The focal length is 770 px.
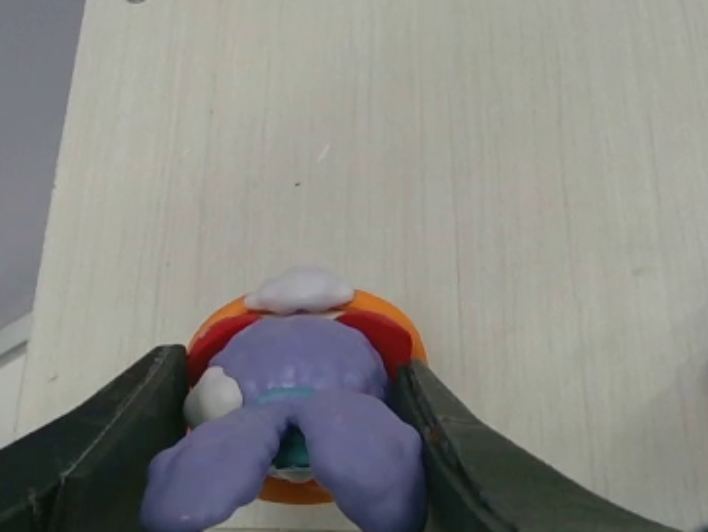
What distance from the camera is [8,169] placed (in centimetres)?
48.4

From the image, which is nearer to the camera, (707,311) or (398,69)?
(707,311)

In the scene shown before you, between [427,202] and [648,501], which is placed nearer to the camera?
[648,501]

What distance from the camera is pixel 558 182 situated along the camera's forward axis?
0.737ft

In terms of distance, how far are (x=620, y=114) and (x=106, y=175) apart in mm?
158

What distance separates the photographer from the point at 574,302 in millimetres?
211

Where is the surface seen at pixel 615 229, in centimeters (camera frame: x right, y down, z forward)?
(7.2, -1.0, 21.8)

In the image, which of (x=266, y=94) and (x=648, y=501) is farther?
(x=266, y=94)

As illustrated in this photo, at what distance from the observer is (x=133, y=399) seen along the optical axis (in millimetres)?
113

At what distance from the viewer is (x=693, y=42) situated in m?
0.238

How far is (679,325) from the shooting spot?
8.10 inches

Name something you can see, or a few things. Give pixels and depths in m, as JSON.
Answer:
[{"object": "top board", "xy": [476, 100], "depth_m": 0.237}]

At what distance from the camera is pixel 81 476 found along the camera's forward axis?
0.084m

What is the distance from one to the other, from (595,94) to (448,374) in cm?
9.7

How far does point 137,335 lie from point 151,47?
10.1 cm

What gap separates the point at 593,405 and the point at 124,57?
0.184 metres

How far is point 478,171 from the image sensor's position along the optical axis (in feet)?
0.749

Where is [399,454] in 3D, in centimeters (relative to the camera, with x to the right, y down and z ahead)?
(0.6, 2.5, 10.4)
